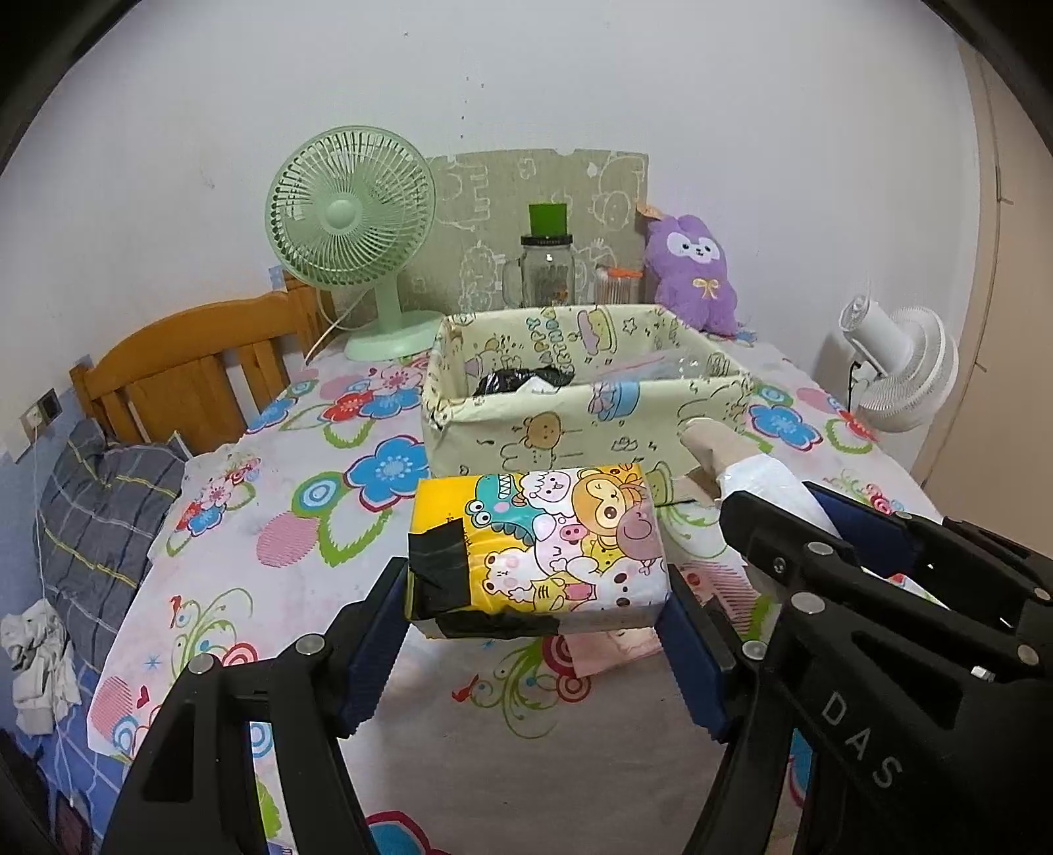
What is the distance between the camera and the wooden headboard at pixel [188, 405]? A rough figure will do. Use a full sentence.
Looking through the camera, the wooden headboard at pixel [188, 405] is about 68 cm away.
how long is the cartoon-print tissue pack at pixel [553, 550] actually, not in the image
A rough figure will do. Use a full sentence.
The length of the cartoon-print tissue pack at pixel [553, 550] is about 7 cm.
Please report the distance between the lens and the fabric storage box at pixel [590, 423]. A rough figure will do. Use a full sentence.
The range from the camera to the fabric storage box at pixel [590, 423] is 21 cm.
